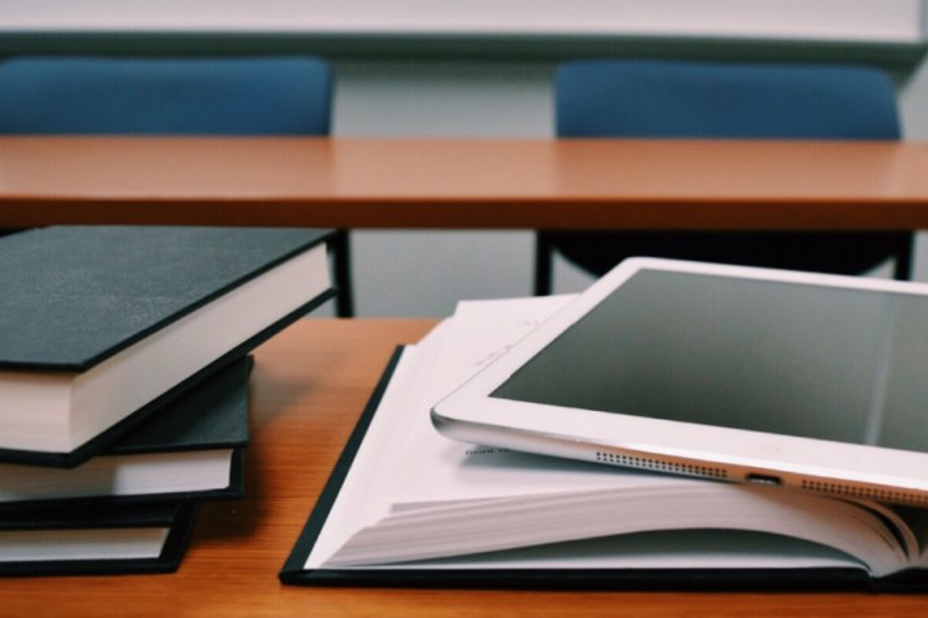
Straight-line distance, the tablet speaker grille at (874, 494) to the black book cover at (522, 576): 0.09m.
